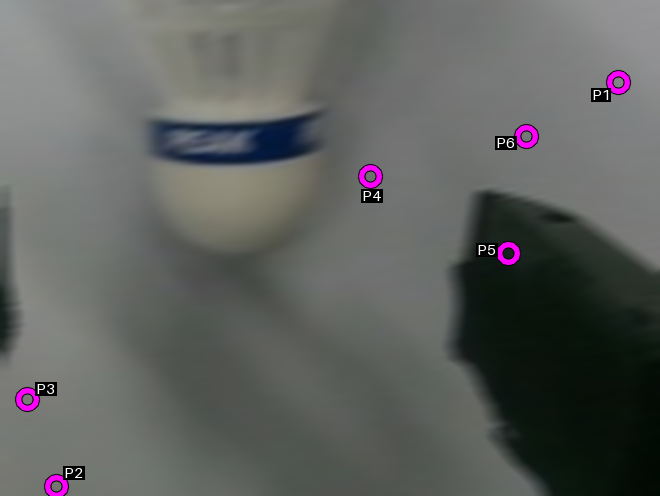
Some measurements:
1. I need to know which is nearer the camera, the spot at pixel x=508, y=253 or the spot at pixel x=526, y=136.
the spot at pixel x=508, y=253
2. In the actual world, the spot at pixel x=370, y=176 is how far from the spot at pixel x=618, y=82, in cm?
4.7 cm
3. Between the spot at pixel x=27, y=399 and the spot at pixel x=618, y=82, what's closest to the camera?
the spot at pixel x=27, y=399
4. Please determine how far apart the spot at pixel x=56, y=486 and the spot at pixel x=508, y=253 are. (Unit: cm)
8.5 cm
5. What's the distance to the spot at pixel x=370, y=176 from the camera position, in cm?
14.2 cm
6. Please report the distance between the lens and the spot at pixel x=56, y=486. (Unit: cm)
13.2 cm
